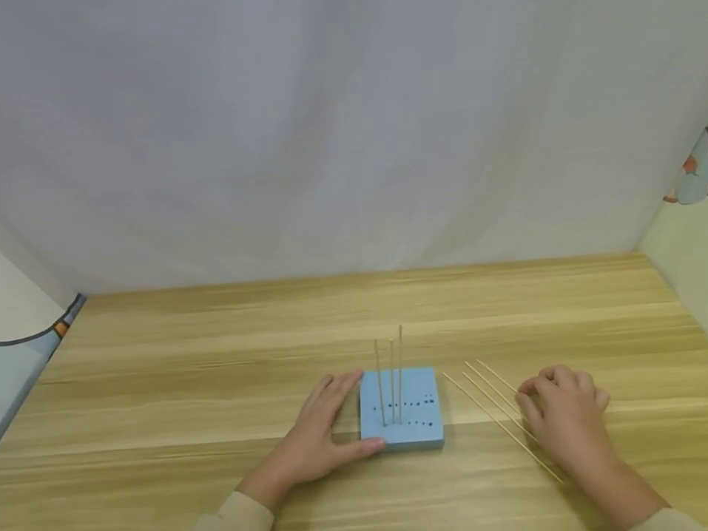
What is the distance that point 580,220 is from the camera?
59.7 cm

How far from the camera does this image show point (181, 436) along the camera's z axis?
50.1cm

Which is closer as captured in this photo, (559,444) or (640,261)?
(559,444)

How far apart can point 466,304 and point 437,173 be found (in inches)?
9.16

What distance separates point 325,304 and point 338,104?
0.34 metres

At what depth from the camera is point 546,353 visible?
523 mm

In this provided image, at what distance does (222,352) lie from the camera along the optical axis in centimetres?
60.7

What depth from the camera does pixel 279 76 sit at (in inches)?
20.49

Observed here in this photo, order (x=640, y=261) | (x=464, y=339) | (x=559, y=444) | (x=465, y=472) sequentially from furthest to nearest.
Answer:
1. (x=640, y=261)
2. (x=464, y=339)
3. (x=465, y=472)
4. (x=559, y=444)

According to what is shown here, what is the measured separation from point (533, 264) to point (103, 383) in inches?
28.05

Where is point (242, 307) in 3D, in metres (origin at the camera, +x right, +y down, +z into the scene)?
(-0.192, 0.081, 0.666)

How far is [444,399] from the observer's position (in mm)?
510

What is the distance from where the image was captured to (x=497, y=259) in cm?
65.1

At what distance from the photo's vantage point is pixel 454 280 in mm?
635

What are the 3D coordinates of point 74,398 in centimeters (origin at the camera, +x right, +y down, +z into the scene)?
(-39.7, 21.1, 56.7)

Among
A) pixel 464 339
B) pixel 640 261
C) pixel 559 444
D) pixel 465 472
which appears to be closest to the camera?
pixel 559 444

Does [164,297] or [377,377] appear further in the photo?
[164,297]

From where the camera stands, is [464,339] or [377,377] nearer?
[377,377]

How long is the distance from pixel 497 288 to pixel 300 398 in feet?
1.18

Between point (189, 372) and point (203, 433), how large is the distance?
0.12 m

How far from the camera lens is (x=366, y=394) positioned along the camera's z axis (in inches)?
18.79

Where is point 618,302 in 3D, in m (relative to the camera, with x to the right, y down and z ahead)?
(0.418, 0.065, 0.566)

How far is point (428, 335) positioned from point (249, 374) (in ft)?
0.90
